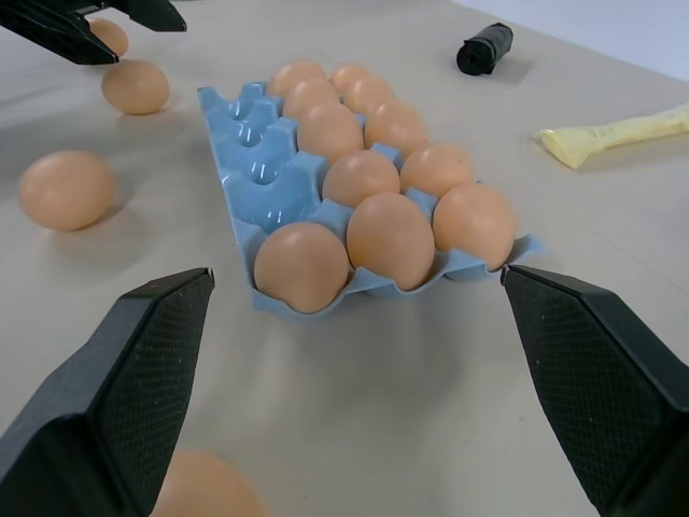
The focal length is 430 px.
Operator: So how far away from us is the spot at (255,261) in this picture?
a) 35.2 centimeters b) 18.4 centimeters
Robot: b)
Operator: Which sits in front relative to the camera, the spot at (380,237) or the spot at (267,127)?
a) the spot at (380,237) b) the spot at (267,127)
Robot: a)
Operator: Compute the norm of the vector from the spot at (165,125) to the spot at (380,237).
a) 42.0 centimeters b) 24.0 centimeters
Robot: b)
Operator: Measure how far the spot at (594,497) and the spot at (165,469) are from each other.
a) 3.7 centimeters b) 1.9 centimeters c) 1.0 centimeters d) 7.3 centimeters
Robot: d)
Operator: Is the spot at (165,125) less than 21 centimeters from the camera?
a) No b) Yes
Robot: a)
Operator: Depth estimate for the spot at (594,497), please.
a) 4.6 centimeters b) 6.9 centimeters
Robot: b)
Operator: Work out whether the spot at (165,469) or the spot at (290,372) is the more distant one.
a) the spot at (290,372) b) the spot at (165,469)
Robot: a)
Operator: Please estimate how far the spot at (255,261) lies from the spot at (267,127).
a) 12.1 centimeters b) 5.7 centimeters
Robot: a)
